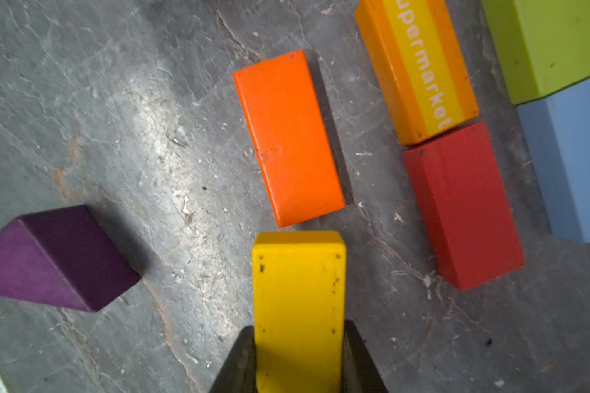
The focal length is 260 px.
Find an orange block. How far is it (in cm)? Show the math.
Location: (288, 138)
Edges: (255, 149), (324, 128)
Apparent size = √((324 - 255)² + (149 - 128)²) = 72 px
Physical size ≈ 2.8 cm
Depth = focal length × physical size / apparent size = 260 × 2.8 / 72 = 10.1 cm
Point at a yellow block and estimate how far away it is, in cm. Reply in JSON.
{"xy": [299, 289], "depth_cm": 8.1}
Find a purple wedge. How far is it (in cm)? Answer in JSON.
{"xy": [42, 258], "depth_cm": 9.3}
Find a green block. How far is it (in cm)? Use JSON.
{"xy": [542, 38], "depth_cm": 9.9}
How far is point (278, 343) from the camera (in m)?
0.08
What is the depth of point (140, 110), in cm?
11.4
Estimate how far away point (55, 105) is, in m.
0.11
